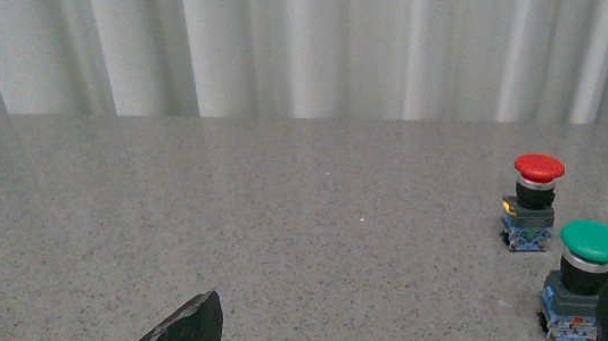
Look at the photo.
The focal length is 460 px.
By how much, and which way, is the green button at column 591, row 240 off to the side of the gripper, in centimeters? 12.6 centimeters right
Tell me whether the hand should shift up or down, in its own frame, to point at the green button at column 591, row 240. down
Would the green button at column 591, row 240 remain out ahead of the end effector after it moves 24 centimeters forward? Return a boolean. false
